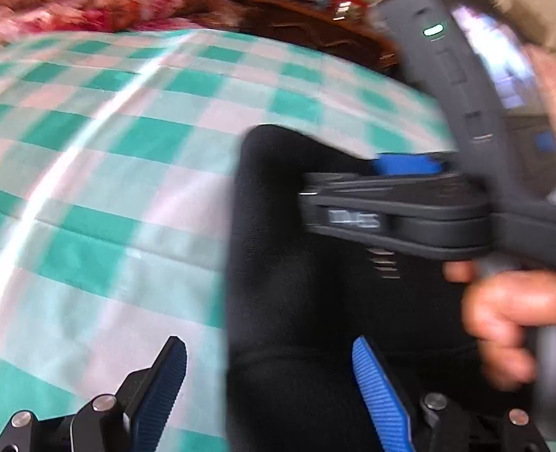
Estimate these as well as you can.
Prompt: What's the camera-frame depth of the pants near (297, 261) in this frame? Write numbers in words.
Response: fifteen centimetres

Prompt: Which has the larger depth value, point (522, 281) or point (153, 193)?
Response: point (153, 193)

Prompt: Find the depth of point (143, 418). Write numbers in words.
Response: seven centimetres

